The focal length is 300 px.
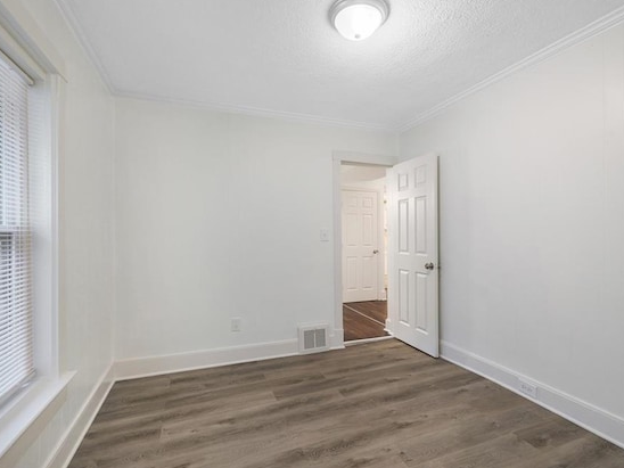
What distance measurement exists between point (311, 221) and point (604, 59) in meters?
2.49

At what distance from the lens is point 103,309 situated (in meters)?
2.37

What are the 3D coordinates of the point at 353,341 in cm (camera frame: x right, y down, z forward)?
(50, 126, 353)

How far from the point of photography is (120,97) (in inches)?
107

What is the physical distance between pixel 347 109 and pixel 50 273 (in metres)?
2.71

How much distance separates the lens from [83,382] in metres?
1.94

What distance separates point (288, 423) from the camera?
199 centimetres

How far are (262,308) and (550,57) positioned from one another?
3102mm

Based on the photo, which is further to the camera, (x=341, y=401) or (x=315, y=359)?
(x=315, y=359)

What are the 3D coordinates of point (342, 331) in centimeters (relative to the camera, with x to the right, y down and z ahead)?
(34, 109, 332)

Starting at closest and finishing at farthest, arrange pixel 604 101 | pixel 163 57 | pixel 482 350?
pixel 604 101 < pixel 163 57 < pixel 482 350

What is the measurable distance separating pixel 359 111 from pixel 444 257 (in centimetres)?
174

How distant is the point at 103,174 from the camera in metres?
2.41

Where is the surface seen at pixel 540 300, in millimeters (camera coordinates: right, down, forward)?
(1660, 479, 2132)

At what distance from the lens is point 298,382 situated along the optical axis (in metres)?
2.56

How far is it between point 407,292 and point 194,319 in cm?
226

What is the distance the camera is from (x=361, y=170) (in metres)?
5.11

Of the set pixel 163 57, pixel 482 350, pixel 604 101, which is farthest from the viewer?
pixel 482 350

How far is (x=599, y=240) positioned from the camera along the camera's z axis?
1.79m

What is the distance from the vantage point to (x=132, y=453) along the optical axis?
1.74m

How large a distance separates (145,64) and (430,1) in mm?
1982

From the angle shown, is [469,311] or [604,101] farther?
[469,311]
